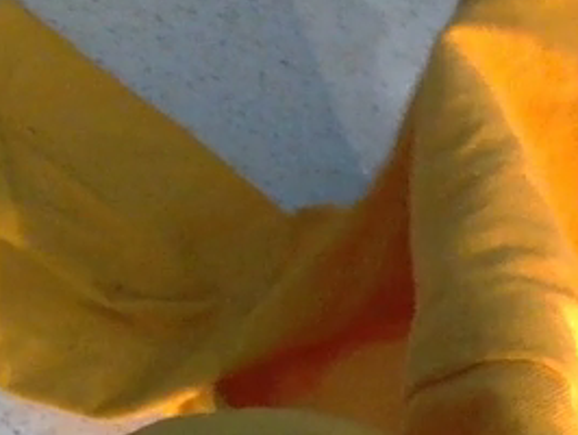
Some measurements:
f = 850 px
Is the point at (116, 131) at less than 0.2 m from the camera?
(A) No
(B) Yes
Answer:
(A) No
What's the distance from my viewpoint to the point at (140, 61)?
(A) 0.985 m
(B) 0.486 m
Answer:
(B) 0.486 m
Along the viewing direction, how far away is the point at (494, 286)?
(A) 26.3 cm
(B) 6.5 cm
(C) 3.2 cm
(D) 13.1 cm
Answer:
(D) 13.1 cm
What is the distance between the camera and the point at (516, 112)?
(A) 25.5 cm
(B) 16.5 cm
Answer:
(B) 16.5 cm
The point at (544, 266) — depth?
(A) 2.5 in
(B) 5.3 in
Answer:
(B) 5.3 in
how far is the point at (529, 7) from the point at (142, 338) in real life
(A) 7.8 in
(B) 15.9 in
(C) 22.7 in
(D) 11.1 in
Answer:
(D) 11.1 in
